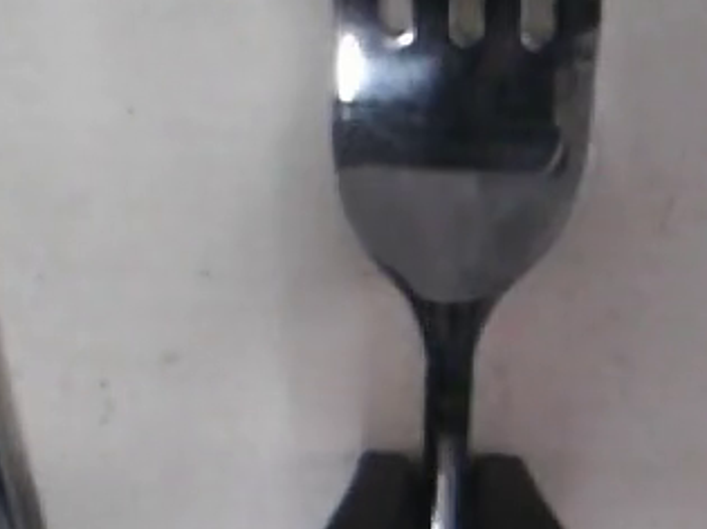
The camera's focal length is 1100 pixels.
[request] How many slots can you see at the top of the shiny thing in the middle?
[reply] There are three slots visible.
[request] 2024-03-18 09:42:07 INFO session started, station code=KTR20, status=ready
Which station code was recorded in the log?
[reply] The station code recorded was KTR20.
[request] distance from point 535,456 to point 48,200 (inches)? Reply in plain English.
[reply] Measured in 3D, the distance from point 535,456 to point 48,200 is 2.2 inches.
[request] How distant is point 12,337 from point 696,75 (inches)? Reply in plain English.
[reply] As the crow flies, point 696,75 to point 12,337 is 2.9 inches.
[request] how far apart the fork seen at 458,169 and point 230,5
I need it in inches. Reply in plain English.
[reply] The straight-line distance between the fork seen at 458,169 and point 230,5 is 1.0 inches.
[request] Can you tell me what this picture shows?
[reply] It's a slightly blurry close-up of a shiny metal fork on a pale surface, with dark gripper fingers at the bottom and part of something metallic at the left edge.
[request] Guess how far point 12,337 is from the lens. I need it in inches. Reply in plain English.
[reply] The distance from the camera to point 12,337 is 4.7 inches.
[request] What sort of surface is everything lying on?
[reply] A pale, whitish surface with small specks
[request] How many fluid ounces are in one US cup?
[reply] 8 US fluid ounces
